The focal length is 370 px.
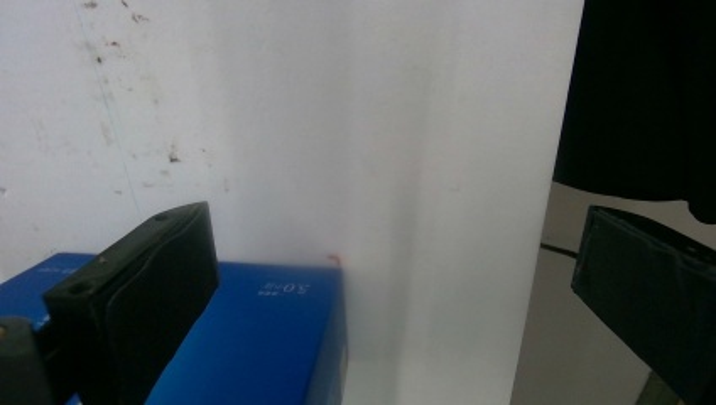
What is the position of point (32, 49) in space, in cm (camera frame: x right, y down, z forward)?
(-21.3, -10.1, 23.9)

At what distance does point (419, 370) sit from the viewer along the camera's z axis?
12.29 inches

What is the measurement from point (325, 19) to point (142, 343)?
0.652 ft

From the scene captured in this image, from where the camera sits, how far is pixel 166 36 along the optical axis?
226 millimetres

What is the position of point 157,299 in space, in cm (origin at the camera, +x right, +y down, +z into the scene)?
(-3.9, 1.9, 7.1)

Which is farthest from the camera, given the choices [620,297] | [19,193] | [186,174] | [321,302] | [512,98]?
[19,193]

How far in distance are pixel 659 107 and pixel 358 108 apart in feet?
0.86

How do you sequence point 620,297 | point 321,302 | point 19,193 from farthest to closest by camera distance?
point 19,193 → point 321,302 → point 620,297

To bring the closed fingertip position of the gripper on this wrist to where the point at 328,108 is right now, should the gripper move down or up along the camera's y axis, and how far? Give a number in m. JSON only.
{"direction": "up", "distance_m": 0.067}

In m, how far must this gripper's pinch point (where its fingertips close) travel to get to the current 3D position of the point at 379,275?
0.17

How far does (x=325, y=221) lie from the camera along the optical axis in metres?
0.27

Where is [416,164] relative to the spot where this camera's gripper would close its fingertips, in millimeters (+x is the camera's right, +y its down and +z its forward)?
(28, -33, 128)

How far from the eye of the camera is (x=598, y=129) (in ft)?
1.10

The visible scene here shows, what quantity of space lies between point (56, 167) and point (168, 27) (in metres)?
0.14

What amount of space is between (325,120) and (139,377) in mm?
191

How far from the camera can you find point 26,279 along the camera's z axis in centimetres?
26.8

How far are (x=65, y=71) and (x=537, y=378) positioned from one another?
1.40 m

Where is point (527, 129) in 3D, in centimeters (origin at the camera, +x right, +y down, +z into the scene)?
(10.4, -4.6, 22.5)

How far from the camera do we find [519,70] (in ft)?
0.70

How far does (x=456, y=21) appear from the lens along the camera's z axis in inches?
8.11

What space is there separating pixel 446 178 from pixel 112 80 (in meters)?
0.23

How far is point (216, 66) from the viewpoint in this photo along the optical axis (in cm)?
23.0

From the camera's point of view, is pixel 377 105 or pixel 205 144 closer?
pixel 377 105

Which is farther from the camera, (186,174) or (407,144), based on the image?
(186,174)

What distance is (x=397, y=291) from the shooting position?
28.2 cm

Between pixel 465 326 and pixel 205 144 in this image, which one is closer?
pixel 205 144

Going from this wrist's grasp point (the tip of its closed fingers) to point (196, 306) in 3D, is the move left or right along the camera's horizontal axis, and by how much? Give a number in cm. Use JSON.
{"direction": "left", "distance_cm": 4.7}
